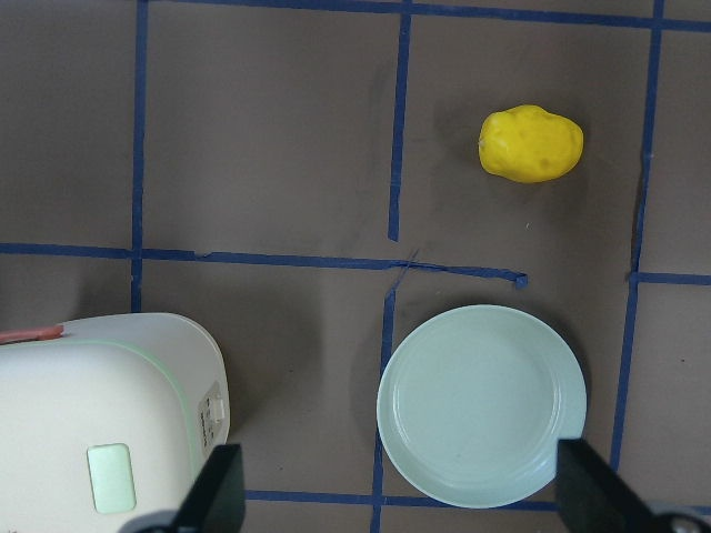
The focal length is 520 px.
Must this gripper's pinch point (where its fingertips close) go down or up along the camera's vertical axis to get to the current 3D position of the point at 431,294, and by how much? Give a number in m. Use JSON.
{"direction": "up", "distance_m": 0.030}

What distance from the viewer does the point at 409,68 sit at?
1.588 ft

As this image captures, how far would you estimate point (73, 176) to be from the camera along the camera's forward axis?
49.0 centimetres

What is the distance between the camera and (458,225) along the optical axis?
49.9 cm

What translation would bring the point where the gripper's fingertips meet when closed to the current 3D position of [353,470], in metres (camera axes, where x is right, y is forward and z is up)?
(-0.016, 0.361, -0.148)

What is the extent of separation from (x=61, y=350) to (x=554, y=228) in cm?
42.7

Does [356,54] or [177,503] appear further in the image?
[356,54]

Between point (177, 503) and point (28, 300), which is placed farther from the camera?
point (28, 300)

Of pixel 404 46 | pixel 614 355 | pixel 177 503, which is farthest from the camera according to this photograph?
pixel 614 355

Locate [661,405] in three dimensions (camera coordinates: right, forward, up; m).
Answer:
(0.305, 0.518, -0.140)

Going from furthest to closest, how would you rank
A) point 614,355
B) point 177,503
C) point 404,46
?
point 614,355 → point 404,46 → point 177,503

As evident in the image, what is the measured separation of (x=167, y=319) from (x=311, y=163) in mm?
193

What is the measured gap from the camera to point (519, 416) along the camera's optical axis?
0.510m

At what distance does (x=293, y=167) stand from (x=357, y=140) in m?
0.065

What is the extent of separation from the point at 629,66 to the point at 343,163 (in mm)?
285

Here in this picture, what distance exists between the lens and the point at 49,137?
486mm

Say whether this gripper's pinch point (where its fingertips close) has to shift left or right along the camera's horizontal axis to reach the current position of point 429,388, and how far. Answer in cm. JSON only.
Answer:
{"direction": "right", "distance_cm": 5.8}

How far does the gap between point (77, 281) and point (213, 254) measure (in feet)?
0.444

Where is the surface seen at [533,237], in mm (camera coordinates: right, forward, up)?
(170, 501, 29)

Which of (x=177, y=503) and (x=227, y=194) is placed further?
(x=227, y=194)

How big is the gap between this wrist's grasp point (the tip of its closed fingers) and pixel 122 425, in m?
0.233

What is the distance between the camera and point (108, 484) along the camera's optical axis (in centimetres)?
32.4

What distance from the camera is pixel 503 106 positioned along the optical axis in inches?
19.22

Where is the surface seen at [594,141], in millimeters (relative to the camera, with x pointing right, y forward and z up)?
(226, 492, 119)

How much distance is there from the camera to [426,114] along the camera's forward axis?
488 mm

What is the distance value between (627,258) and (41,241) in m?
0.567

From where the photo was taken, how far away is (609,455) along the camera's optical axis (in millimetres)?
523
